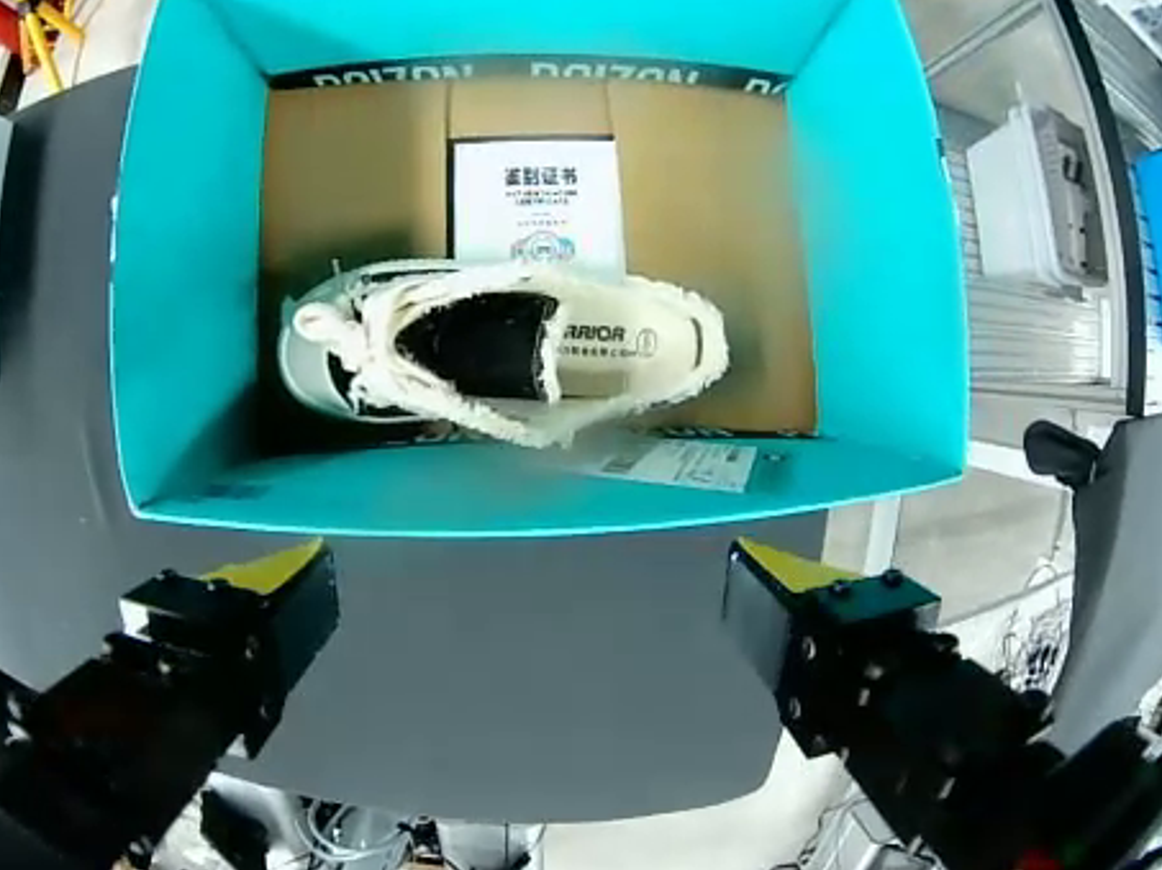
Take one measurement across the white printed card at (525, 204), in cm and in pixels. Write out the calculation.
Real span ≈ 11.1 cm
Endpoints: (452, 204), (619, 204)
Apparent span = 619 − 452 = 167 px
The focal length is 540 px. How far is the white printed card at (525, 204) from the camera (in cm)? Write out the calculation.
Depth = focal length × real span / apparent span = 540 × 11.1 / 167 = 35.9 cm
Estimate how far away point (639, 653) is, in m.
0.352
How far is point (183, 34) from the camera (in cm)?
21.5
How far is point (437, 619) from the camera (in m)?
0.350
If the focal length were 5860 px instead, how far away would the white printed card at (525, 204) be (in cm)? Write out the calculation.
Depth = focal length × real span / apparent span = 5860 × 11.1 / 167 = 389.5 cm
